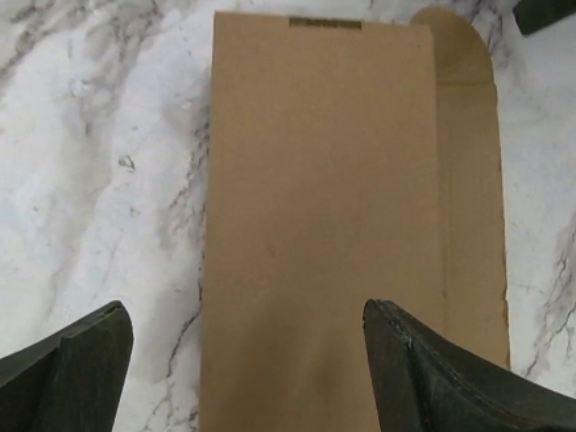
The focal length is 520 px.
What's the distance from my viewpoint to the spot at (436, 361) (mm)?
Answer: 96 millimetres
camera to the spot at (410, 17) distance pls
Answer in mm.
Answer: 282 millimetres
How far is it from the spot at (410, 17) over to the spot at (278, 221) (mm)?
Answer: 153 millimetres
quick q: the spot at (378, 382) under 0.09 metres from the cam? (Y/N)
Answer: N
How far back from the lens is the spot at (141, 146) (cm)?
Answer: 25.1 centimetres
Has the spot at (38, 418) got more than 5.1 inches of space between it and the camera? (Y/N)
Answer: N
